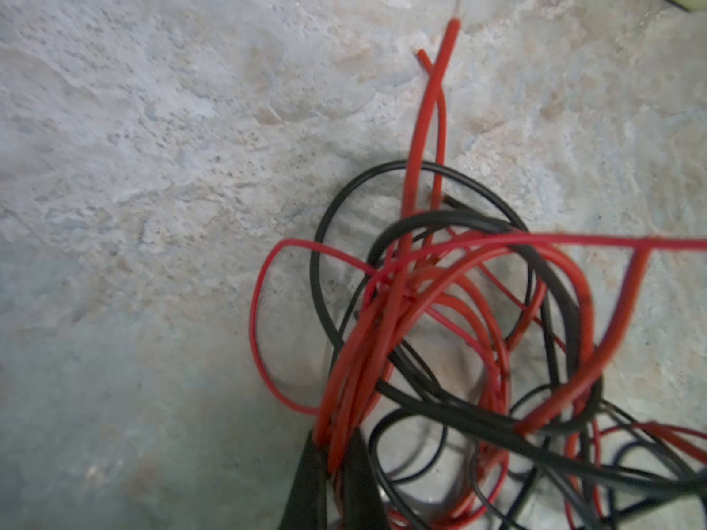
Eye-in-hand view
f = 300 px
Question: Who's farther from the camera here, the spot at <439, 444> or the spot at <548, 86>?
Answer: the spot at <548, 86>

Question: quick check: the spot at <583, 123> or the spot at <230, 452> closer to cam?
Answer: the spot at <230, 452>

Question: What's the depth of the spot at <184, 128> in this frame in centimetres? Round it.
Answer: roughly 10cm

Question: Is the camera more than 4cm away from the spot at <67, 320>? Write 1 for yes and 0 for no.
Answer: 1

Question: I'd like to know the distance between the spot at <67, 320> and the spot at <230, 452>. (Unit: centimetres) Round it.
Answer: roughly 6cm

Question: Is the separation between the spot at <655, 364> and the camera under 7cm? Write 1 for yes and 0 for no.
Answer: 0

